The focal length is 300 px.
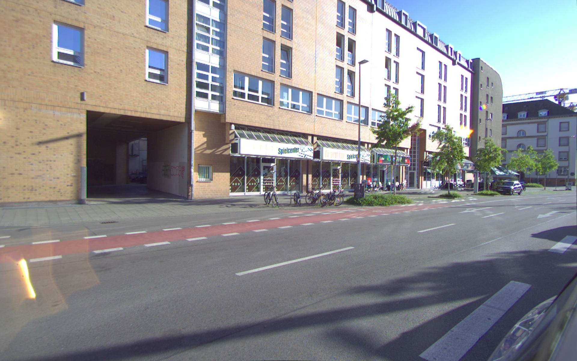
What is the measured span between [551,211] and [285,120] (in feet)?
52.2

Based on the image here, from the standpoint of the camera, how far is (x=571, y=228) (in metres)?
9.29

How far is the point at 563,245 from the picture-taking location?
6858 mm

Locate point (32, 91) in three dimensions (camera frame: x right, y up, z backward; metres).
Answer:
(-10.83, 3.53, -12.82)

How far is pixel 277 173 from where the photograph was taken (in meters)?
22.8

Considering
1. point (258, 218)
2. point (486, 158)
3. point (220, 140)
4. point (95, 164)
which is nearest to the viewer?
point (258, 218)

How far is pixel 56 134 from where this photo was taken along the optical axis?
13367mm

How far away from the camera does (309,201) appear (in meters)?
18.4

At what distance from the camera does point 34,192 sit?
12.9m

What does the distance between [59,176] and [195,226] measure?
8.63 metres

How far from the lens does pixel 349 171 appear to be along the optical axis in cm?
2834

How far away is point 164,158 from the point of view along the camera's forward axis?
20445 mm

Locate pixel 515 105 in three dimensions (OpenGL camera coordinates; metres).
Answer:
(57.87, 17.31, -74.77)

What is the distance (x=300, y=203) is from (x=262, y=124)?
6.92 metres

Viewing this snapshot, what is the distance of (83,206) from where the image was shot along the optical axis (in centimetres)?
1277

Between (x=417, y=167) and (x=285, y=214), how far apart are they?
29.7 m

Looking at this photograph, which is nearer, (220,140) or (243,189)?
(220,140)

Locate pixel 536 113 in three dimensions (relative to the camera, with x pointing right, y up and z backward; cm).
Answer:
(5847, 1417, -6931)

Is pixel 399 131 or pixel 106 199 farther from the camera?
pixel 399 131

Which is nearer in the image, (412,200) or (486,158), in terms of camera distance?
(412,200)

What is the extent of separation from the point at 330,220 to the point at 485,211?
30.1 feet

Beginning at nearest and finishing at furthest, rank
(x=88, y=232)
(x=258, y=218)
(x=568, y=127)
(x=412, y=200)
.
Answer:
(x=88, y=232)
(x=258, y=218)
(x=412, y=200)
(x=568, y=127)

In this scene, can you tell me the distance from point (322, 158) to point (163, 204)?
1322cm
